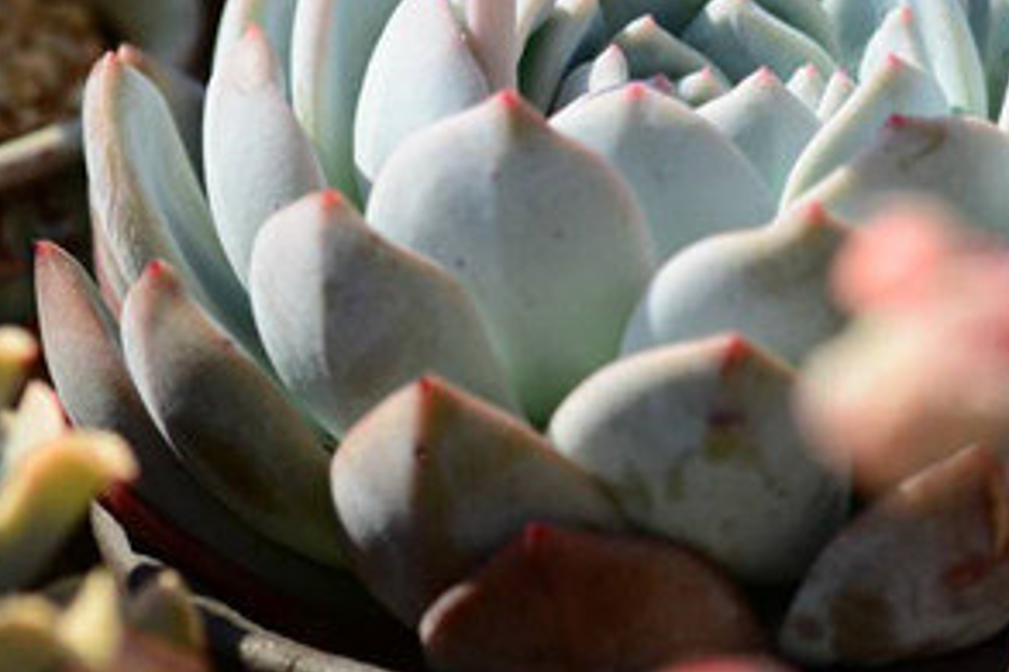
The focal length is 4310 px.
<question>For this image, determine the depth of the succulent rosette @ (638, 249). (in centimetres) Reply in plain English.</question>
<answer>Somewhere near 31.2 cm.</answer>
<question>Say how far the pale blue-green succulent leaf @ (132, 422) is from the succulent rosette @ (638, 249). (in centimetres) Reply in plain English.</question>
<answer>It comes to 4.5 cm.</answer>
<question>Next, the distance between the surface at (239, 91) and the surface at (938, 143). (in centimetres) Reply in plain English.</question>
<answer>5.4 cm</answer>
<question>I want to know how far the pale blue-green succulent leaf @ (132, 422) is from the camera. (in centimetres) Reply in plain English.</question>
<answer>About 32.9 cm from the camera.</answer>
<question>How far off is the surface at (439, 208) from the surface at (838, 49) (centimetres)? Reply in plain English.</question>
<answer>About 5.0 cm apart.</answer>
